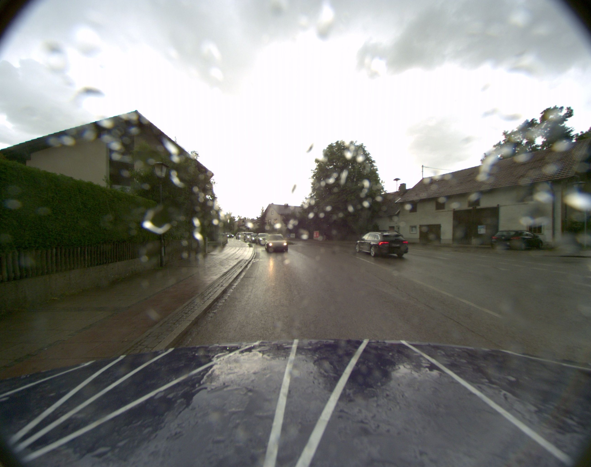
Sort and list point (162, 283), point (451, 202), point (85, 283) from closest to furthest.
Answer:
point (85, 283), point (162, 283), point (451, 202)

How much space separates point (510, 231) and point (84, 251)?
89.8 ft

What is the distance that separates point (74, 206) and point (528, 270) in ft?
48.2

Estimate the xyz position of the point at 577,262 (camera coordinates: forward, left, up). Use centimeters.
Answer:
(996, -1349, -127)

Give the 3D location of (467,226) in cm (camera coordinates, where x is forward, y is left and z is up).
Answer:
(2096, -1721, 95)

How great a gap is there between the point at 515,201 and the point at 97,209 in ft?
89.4

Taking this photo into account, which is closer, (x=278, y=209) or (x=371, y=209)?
(x=371, y=209)

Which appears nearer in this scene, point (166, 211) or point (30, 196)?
point (30, 196)

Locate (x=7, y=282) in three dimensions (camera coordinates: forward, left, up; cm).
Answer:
(371, 516, -83)

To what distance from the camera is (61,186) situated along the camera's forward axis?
4.61 metres

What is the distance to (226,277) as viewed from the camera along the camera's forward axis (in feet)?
24.4

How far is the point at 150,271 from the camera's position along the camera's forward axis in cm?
771

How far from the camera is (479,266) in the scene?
9.04m

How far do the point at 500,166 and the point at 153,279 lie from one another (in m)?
31.3

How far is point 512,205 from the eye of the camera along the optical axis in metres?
18.1

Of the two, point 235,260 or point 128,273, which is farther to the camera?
point 235,260

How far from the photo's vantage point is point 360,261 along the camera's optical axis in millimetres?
11234

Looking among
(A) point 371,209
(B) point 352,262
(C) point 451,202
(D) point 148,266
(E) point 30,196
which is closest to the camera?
(E) point 30,196

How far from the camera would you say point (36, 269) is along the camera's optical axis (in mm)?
4124

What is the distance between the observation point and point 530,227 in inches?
678

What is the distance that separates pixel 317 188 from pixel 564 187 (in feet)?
78.1

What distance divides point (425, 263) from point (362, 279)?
523 cm

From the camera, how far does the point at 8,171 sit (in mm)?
3792
